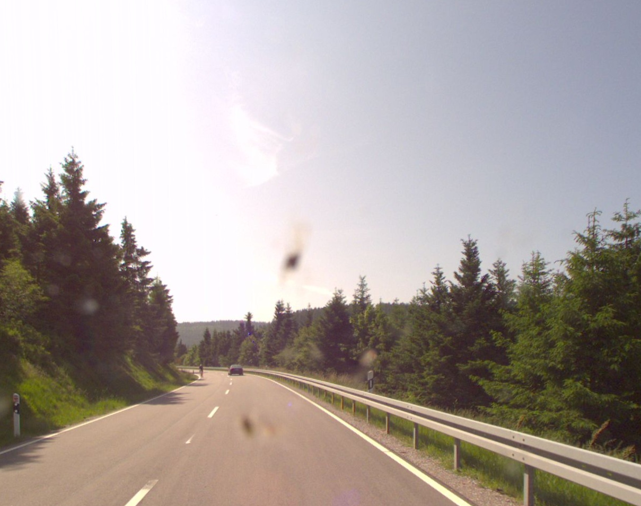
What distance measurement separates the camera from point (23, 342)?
74.7 ft

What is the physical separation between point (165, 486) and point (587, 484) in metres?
4.58

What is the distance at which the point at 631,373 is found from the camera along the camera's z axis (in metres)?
15.1

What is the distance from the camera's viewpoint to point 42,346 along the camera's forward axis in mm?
21987

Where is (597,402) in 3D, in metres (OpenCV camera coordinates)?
(7.24, 3.96, 14.05)

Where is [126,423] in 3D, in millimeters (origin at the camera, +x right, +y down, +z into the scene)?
(-5418, 4591, 13166)

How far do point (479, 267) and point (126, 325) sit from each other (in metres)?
22.2

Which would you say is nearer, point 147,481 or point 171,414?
point 147,481

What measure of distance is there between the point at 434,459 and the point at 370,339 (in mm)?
42335

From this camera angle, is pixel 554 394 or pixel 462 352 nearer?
pixel 554 394

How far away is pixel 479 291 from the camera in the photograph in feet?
91.7

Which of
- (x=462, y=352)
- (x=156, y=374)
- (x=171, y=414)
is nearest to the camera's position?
(x=171, y=414)

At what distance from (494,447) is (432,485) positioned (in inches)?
33.4

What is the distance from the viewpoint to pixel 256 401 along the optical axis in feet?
65.5

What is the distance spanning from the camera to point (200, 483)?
6.13 meters

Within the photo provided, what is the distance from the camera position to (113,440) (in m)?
10.0

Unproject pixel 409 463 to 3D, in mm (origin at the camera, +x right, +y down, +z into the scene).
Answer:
(1293, 3057, 7343)

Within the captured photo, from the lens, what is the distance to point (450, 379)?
27307mm

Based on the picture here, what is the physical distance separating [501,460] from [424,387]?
22182 millimetres

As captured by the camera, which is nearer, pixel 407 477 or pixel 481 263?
pixel 407 477

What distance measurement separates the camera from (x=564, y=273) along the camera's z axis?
662 inches

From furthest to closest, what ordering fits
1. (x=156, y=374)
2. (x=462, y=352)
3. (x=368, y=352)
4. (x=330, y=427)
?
(x=368, y=352) → (x=156, y=374) → (x=462, y=352) → (x=330, y=427)

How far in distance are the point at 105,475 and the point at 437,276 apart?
31.5 m
